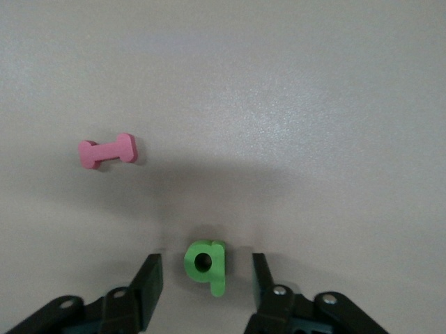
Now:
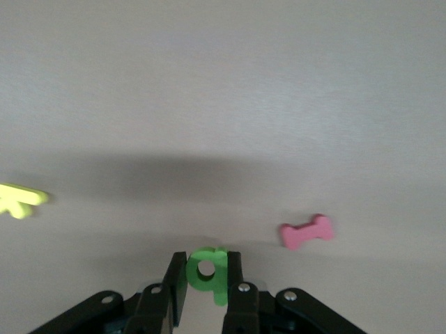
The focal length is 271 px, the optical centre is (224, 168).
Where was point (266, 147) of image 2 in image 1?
[86, 53]
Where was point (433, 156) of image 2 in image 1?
[272, 84]
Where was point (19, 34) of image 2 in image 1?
out of view
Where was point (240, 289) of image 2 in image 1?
on the gripper
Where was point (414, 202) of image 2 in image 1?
[248, 134]
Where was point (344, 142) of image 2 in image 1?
[174, 56]
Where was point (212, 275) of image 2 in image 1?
moved
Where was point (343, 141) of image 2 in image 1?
[174, 55]
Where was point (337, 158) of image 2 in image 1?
[165, 74]
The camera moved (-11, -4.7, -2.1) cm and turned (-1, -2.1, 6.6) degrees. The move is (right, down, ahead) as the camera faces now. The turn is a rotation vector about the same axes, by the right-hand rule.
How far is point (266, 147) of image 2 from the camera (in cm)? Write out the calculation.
Same point in image 1: (86, 53)
Lens distortion: small
With the camera's turn undone = (86, 53) rotated by (1, 2.1, -6.6) degrees = (85, 66)
Shift in x = 85 - 266 = -181 px
Pixels from centre = 85 - 224 = -139 px
Depth = (focal length * move right - pixels from centre * move ahead) / shift = (271 * (-11) - (-139) * (-2.1)) / (-181) = (-2981 - 291.9) / (-181) = -3272.9 / (-181) = 18.1 cm
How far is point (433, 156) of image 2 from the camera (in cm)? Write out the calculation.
Same point in image 1: (272, 84)
Lens distortion: small
With the camera's turn undone = (272, 84) rotated by (1, 2.1, -6.6) degrees = (272, 73)
Shift in x = 272 - 433 = -161 px
Pixels from centre = 272 - 224 = 48 px
Depth = (focal length * move right - pixels from centre * move ahead) / shift = (271 * (-11) - 48 * (-2.1)) / (-161) = (-2981 - (-100.8)) / (-161) = -2880.2 / (-161) = 17.9 cm
